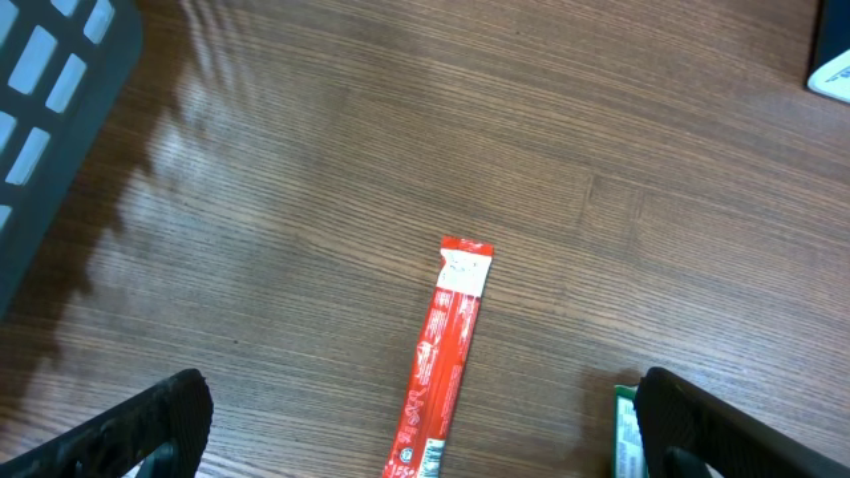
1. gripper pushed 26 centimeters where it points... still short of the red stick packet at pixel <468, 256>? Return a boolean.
false
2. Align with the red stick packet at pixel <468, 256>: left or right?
right
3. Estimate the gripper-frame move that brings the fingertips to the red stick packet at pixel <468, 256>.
right: 2.5 centimeters, down: 4.8 centimeters, forward: 15.2 centimeters
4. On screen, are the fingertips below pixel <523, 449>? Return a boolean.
false
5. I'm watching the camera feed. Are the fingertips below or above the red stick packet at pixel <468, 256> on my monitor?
below
